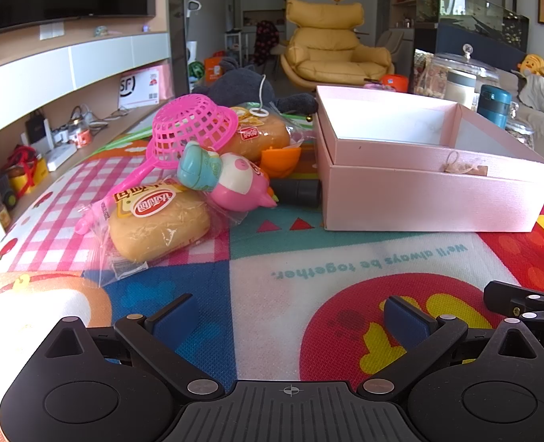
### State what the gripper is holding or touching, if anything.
Nothing; its jaws are empty.

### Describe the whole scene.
A table covered with a brightly patterned cloth holds a pink box with a white interior, a pink sieve, wrapped items in clear plastic and a pink and teal toy. A dark plush lies behind them, and there are jars or canisters behind the box. In the background are a tan armchair and shelves or counters with assorted objects.

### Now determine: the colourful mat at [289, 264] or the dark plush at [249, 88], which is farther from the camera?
dark plush

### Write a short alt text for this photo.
A robot gripper reaches over a colourful cloth with a pink box and an assortment of small items on it.

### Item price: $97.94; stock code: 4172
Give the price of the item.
$97.94

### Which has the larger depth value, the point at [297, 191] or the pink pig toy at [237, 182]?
point at [297, 191]

